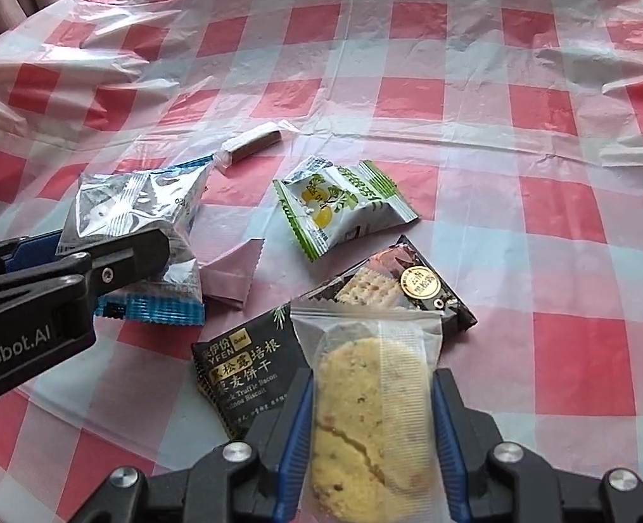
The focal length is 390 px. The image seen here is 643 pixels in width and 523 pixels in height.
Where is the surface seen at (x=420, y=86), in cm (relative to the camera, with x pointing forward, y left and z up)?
(30.9, -8.3, 15.4)

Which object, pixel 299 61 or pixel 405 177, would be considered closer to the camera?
pixel 405 177

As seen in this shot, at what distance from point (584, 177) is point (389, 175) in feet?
0.47

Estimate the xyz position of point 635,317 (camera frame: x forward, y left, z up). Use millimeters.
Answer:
(161, -171, -29)

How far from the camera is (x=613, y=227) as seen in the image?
7.91 inches

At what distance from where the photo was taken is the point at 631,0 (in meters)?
0.25

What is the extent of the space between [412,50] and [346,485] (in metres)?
0.36

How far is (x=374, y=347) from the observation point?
117mm

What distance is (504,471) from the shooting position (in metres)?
0.07

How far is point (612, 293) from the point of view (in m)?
0.17

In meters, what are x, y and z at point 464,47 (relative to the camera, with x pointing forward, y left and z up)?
(0.313, -0.128, 0.206)

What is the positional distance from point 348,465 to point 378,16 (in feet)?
1.31

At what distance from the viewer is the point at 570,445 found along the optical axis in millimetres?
132

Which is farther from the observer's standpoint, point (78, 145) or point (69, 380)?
point (78, 145)

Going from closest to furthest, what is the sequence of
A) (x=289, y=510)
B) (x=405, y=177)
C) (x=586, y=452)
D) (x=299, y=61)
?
1. (x=289, y=510)
2. (x=586, y=452)
3. (x=405, y=177)
4. (x=299, y=61)

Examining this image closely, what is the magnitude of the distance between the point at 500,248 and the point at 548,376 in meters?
0.08

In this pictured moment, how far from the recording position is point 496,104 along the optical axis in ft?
0.93

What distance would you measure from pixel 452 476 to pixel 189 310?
124 millimetres

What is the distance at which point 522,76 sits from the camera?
28.7 cm

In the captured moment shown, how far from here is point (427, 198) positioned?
0.24m

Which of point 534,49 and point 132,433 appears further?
point 534,49

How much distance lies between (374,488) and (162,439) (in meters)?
0.12

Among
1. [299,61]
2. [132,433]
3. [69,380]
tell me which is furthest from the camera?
[299,61]
